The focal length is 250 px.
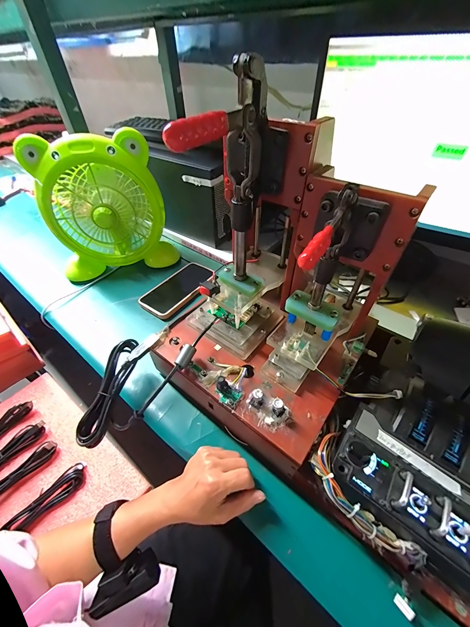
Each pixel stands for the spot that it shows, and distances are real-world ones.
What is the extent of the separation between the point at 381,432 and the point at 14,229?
1226mm

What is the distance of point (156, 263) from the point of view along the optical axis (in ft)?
2.077

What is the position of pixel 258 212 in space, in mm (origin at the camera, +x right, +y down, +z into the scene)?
(33, -142, 357)

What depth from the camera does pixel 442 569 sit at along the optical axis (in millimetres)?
224

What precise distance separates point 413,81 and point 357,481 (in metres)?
0.579

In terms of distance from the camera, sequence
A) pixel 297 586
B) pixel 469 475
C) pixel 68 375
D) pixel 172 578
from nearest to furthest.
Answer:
pixel 469 475
pixel 172 578
pixel 297 586
pixel 68 375

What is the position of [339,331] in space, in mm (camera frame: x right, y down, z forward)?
(132, 23, 320)

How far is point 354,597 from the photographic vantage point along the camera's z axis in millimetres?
243

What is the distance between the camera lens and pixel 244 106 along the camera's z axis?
0.208 m

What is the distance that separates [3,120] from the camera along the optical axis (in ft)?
3.912

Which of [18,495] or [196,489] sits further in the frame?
[18,495]

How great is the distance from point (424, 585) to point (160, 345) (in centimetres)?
37.2

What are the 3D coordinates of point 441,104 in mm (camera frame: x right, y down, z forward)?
(328, -331, 400)

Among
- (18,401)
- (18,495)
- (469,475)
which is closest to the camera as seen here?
(469,475)

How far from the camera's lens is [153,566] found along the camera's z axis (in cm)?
29.3

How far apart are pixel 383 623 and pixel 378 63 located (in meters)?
0.720

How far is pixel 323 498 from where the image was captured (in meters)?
0.285

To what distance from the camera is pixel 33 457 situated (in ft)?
1.743

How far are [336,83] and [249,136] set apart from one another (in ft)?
1.244

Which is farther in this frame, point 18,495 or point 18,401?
point 18,401

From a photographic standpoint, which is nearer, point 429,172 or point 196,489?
point 196,489

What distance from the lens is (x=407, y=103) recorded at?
1.388ft

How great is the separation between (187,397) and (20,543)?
233 millimetres
